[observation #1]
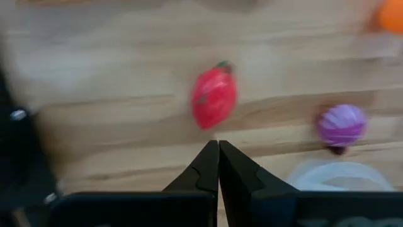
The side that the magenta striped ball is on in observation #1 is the right.
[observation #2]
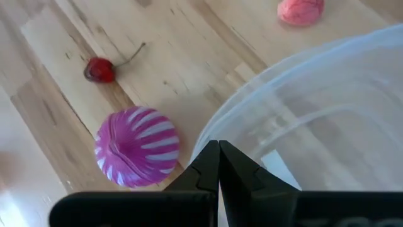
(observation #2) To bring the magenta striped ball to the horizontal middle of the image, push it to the right.
